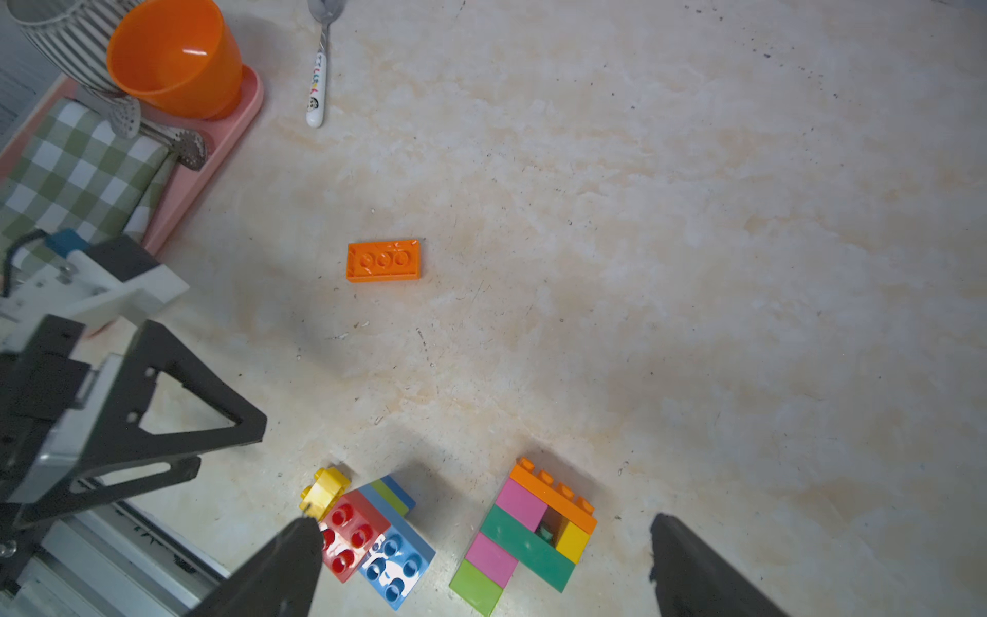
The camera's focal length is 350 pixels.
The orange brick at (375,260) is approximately 3.5 centimetres in width.
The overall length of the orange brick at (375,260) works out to 6.5 centimetres.
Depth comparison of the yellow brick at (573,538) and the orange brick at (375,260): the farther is the orange brick.
